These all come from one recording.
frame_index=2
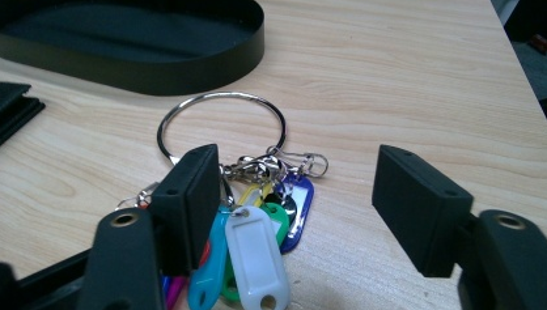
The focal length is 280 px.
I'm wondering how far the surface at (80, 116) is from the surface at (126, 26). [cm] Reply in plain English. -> Estimated: 15.2 cm.
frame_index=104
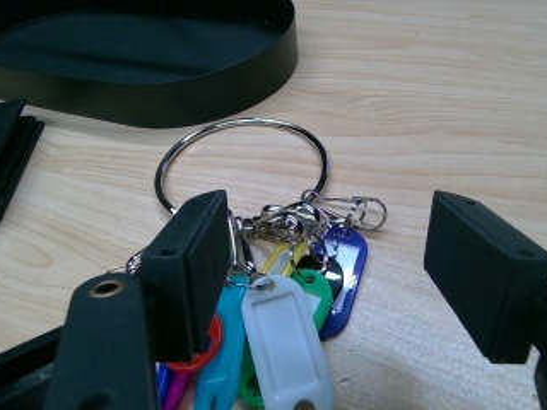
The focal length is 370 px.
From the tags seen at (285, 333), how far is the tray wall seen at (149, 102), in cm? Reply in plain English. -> The distance is about 15.5 cm.
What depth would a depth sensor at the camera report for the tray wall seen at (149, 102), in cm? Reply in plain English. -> 21.3 cm.
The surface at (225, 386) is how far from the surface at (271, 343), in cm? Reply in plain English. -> It comes to 1.8 cm.
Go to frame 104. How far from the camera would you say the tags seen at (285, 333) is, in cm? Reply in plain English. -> About 11.7 cm from the camera.
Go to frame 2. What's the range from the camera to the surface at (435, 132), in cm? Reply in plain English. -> 19.8 cm or so.
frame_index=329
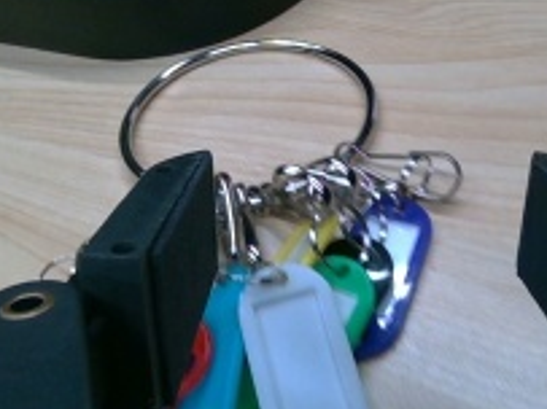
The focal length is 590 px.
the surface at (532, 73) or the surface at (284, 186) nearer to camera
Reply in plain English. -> The surface at (284, 186) is closer to the camera.
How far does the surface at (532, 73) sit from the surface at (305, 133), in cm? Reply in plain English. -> Estimated: 8.0 cm.
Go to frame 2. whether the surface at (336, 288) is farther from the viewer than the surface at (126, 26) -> Nope.
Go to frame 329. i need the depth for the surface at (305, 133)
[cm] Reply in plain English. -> That's 19.2 cm.
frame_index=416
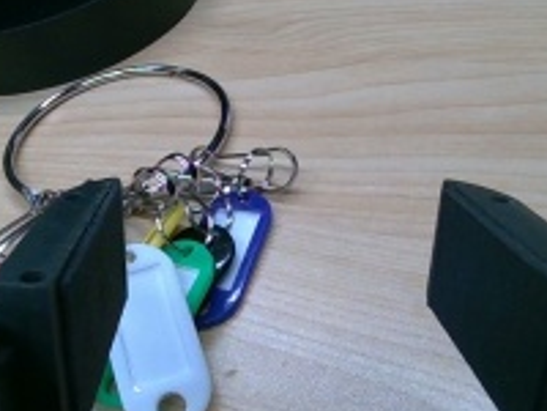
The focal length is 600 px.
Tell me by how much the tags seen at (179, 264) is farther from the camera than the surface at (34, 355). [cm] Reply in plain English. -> 8.6 cm farther.
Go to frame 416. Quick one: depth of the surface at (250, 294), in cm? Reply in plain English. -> Approximately 16.4 cm.
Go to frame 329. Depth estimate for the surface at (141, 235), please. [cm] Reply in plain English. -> 7.7 cm or so.
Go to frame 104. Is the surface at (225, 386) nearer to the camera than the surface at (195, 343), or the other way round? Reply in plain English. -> That would be the surface at (195, 343).
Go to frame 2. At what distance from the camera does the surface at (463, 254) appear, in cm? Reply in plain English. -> The surface at (463, 254) sits about 6.9 cm away.
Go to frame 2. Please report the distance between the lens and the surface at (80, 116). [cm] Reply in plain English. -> Looks like 20.8 cm.
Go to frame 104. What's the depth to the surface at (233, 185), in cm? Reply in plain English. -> The depth is 18.6 cm.
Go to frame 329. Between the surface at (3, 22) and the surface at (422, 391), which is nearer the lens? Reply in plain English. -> Pretty sure it's the surface at (422, 391).
